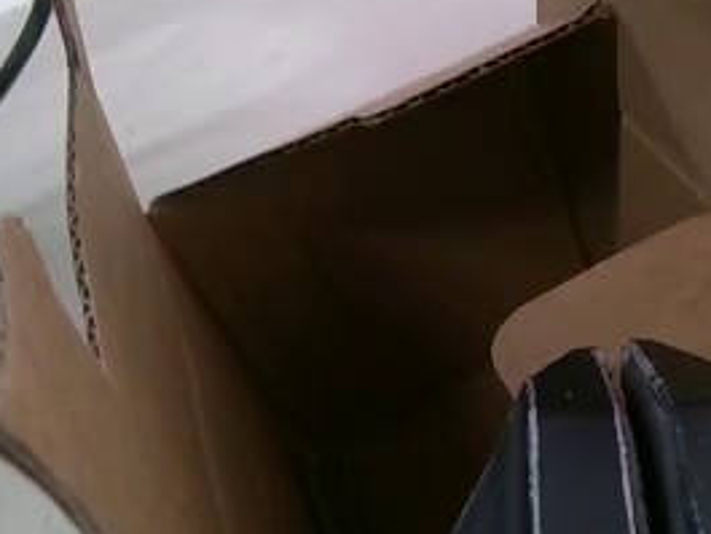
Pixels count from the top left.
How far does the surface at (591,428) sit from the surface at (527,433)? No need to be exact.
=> 5 millimeters or so.
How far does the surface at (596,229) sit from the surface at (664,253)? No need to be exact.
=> 40 millimeters or so.
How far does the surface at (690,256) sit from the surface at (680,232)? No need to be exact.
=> 5 millimeters or so.
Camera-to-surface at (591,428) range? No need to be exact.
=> Roughly 76 millimeters from the viewpoint.
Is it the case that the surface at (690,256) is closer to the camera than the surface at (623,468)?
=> no
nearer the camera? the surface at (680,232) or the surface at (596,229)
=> The surface at (680,232) is nearer the lens.
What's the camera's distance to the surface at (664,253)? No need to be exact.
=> It's 123 millimeters away.
